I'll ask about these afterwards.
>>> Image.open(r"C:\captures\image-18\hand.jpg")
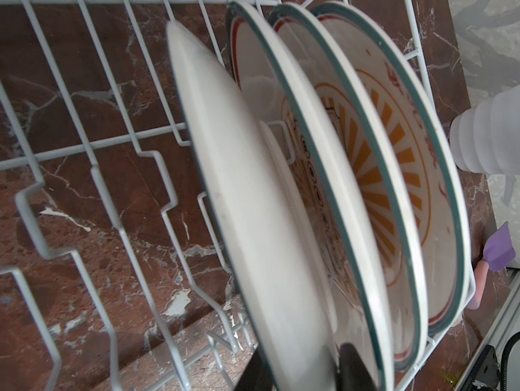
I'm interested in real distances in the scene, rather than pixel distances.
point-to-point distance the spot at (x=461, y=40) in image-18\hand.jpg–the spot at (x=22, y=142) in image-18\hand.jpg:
68 centimetres
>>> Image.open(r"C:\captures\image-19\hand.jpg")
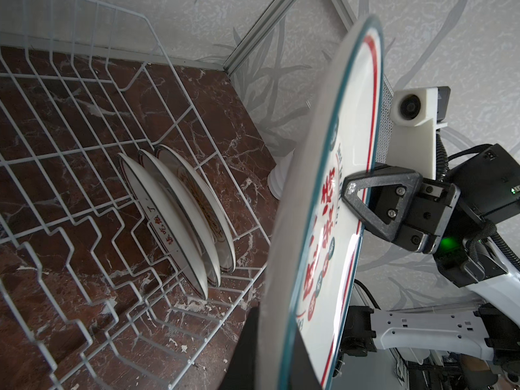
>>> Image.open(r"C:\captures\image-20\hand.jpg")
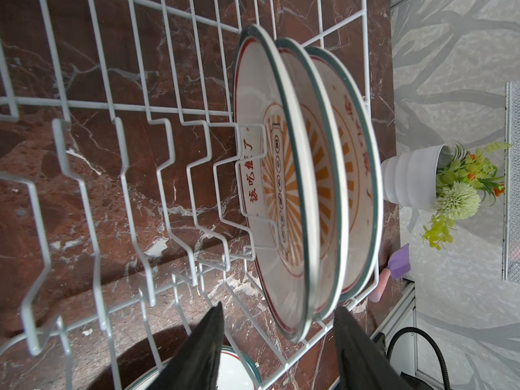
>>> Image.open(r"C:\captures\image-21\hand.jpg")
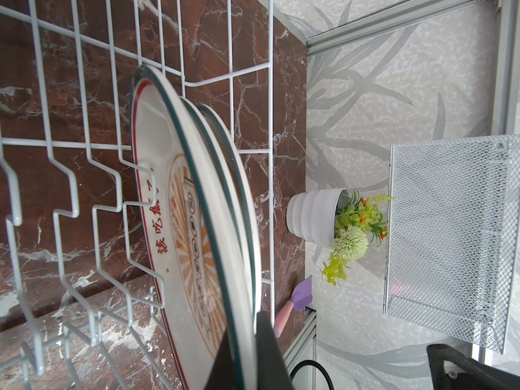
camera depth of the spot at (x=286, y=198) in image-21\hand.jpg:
53 centimetres
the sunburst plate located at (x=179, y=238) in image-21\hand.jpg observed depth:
17 centimetres
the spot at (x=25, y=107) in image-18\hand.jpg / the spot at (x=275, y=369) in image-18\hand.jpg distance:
21 centimetres
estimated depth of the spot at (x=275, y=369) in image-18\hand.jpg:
7 centimetres
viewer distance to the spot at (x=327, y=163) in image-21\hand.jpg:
66 centimetres
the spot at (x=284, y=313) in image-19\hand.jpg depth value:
7 centimetres
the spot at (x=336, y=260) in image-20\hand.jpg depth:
10 centimetres
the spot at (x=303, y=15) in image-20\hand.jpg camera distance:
32 centimetres
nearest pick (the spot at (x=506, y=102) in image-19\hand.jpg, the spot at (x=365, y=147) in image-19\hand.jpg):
The spot at (x=365, y=147) in image-19\hand.jpg
